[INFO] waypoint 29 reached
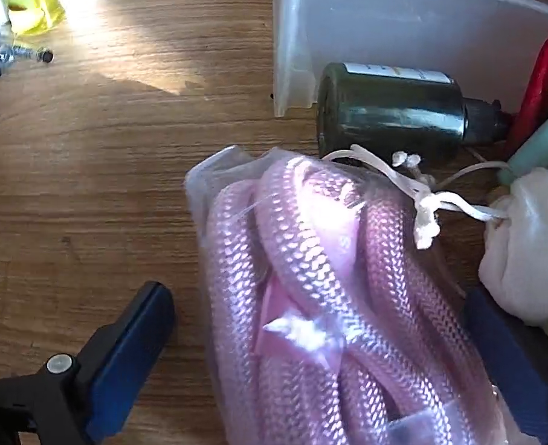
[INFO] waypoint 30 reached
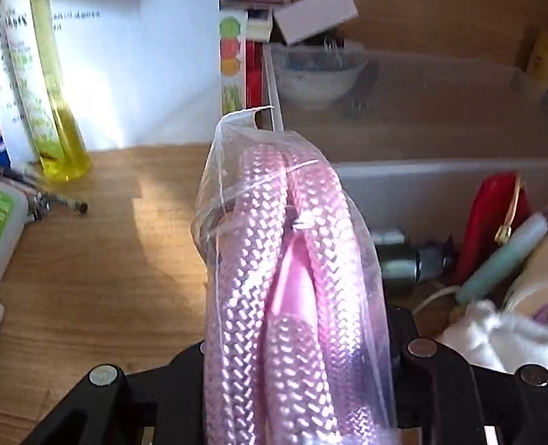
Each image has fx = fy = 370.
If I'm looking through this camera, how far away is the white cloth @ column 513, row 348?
13.1 centimeters
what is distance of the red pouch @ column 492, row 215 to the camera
17.8 centimeters
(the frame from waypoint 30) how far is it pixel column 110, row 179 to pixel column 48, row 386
17.1 centimeters
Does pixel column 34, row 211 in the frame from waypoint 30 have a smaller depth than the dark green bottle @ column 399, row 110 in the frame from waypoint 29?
no
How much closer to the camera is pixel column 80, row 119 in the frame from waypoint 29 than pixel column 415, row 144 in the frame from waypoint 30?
15.2 centimeters
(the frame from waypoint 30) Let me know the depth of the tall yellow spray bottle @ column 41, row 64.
20.9 centimeters
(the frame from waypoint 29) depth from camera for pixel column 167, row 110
16.7 centimeters
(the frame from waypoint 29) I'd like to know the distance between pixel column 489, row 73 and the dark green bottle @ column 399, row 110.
6.6 centimeters
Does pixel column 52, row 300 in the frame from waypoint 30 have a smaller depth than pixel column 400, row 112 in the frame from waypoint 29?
no
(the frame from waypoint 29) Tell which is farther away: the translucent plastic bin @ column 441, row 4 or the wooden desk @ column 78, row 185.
the wooden desk
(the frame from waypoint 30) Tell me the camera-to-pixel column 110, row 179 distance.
28.1 centimeters
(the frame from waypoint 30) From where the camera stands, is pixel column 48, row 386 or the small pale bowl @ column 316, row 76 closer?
pixel column 48, row 386
